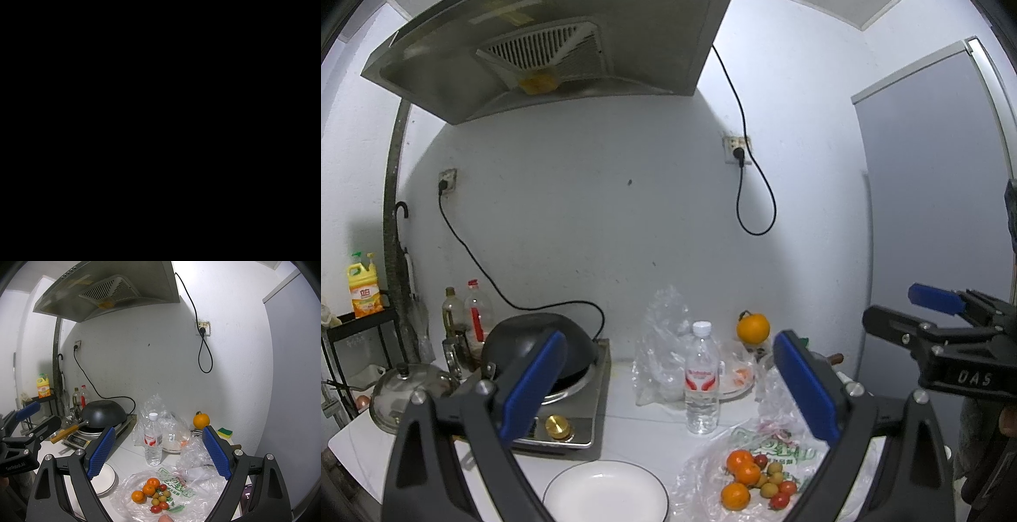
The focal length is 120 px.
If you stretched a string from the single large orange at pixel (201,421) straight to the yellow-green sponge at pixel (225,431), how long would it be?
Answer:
distance from the single large orange at pixel (201,421) to the yellow-green sponge at pixel (225,431) is roughly 206 millimetres
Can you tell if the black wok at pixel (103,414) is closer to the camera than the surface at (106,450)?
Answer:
No
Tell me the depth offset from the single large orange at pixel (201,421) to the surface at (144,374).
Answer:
From the camera, the surface at (144,374) is more distant than the single large orange at pixel (201,421) by 153 millimetres.
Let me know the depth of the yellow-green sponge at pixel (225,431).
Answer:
From the lens, the yellow-green sponge at pixel (225,431) is about 655 millimetres away.
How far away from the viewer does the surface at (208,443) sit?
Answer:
Measured from the camera, the surface at (208,443) is 97 millimetres away.
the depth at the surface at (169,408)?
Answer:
Relative to the camera, the surface at (169,408) sits at a depth of 777 millimetres.
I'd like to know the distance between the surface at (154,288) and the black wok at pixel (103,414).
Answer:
The direct distance between the surface at (154,288) and the black wok at pixel (103,414) works out to 757 millimetres.
